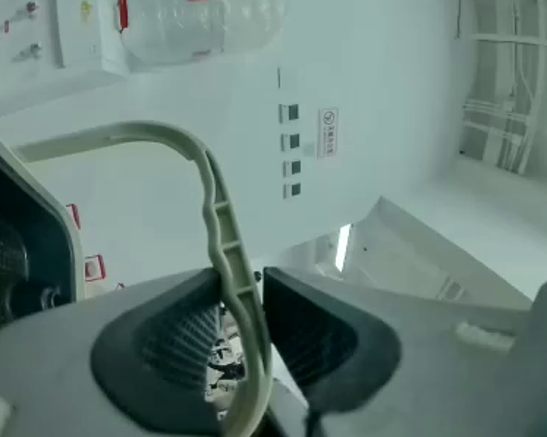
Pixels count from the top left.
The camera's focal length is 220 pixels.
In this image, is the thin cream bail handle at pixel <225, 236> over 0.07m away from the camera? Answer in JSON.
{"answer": true}
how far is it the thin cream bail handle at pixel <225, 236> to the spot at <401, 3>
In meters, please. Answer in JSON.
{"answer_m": 1.499}
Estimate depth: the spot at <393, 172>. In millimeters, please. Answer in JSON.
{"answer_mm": 1471}
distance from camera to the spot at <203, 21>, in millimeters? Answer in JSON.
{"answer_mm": 389}
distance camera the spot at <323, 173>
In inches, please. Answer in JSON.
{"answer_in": 46.4}
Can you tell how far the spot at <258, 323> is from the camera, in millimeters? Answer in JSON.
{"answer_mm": 112}
